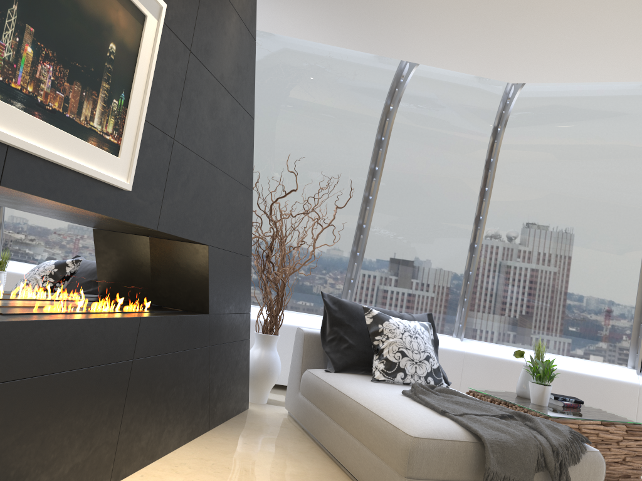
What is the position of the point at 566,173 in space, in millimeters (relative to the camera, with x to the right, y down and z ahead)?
(2404, -654, 5445)

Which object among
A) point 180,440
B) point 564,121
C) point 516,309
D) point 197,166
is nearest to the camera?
point 197,166

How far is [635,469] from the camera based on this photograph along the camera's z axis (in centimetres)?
400

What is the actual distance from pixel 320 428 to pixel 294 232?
2.50 m

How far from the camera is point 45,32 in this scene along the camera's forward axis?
171 cm

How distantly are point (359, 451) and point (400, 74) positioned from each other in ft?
11.6

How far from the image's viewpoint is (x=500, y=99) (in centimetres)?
539

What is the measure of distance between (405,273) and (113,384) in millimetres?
3979

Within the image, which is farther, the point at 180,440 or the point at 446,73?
the point at 446,73

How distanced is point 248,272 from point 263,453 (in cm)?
122

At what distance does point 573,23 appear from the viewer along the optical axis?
11.4ft

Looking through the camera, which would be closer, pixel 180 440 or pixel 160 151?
pixel 160 151

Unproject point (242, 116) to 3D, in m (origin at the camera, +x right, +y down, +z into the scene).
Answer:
(-0.48, -0.76, 3.41)

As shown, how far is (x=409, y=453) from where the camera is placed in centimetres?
253

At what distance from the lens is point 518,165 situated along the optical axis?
562cm

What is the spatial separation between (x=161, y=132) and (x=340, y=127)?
3232 millimetres

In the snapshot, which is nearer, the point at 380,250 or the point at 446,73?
the point at 446,73

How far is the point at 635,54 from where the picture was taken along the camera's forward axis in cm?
374

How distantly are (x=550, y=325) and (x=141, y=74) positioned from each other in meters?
4.88

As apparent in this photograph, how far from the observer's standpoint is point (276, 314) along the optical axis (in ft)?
15.4

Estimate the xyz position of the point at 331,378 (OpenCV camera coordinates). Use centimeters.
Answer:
(7, 94, 377)

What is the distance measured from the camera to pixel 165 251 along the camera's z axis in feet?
10.7

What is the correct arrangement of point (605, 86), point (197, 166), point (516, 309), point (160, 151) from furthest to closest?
point (516, 309) > point (605, 86) > point (197, 166) > point (160, 151)
